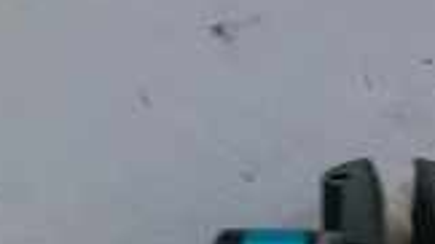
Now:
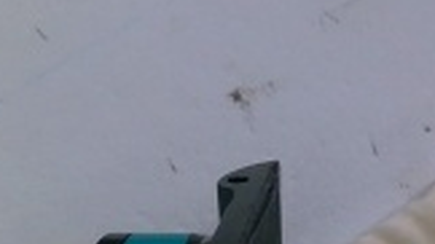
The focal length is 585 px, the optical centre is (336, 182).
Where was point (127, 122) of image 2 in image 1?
[101, 56]
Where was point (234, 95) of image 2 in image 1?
[216, 28]
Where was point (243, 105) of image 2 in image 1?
[225, 39]
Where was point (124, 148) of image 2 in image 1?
[96, 83]
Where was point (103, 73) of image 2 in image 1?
[79, 11]
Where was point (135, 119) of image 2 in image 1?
[110, 54]
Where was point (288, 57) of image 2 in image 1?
out of view
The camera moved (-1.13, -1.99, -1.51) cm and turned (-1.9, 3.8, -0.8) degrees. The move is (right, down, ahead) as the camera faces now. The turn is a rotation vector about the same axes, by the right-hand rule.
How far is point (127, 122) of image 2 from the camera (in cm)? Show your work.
Match in image 1: (101, 56)
Lens distortion: small
Corrected for the turn = (101, 56) rotated by (1.9, -3.8, 0.8) degrees = (55, 28)
Disparity in y = 28 - 122 = -94 px
Pixels from centre = 28 - 182 = -154 px
Depth = (focal length * move down - pixels from centre * move ahead) / disparity = (585 * (-1.99) - (-154) * (-1.51)) / (-94) = (-1164.15 - 232.54) / (-94) = -1396.69 / (-94) = 14.9 cm
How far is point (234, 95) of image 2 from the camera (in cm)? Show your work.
Match in image 1: (216, 28)
Lens distortion: small
Corrected for the turn = (216, 28) rotated by (1.9, -3.8, 0.8) degrees = (176, 2)
Disparity in y = 2 - 95 = -93 px
Pixels from centre = 2 - 182 = -180 px
Depth = (focal length * move down - pixels from centre * move ahead) / disparity = (585 * (-1.99) - (-180) * (-1.51)) / (-93) = (-1164.15 - 271.8) / (-93) = -1435.95 / (-93) = 15.4 cm
